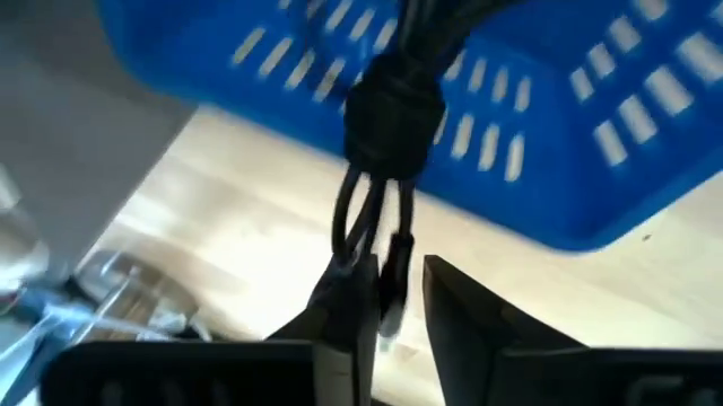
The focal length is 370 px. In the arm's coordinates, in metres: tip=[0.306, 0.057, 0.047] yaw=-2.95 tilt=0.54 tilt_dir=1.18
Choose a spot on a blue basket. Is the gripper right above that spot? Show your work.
Blue basket: at (578, 140)
Spot straight below the gripper: (398, 270)
Error right in the image ≈ 0.037 m
Error up in the image ≈ 0.039 m
Image right, in the arm's axes = (cos(yaw), sin(yaw)) = (cos(-2.95), sin(-2.95)) = (-0.982, -0.190)
Image up, in the arm's axes = (-sin(yaw), cos(yaw)) = (0.190, -0.982)
Move = error right × image right + error up × image up = 0.037 × (-0.982, -0.190) + 0.039 × (0.190, -0.982) = (-0.029, -0.045) m
Goal = tip + move = (0.306, 0.057) + (-0.029, -0.045) = (0.277, 0.012) m
Distance to move = √((-0.029)² + (-0.045)²) = 0.054 m
Lined up (within 0.02 m)? 0.054 ≥ 0.02, so no
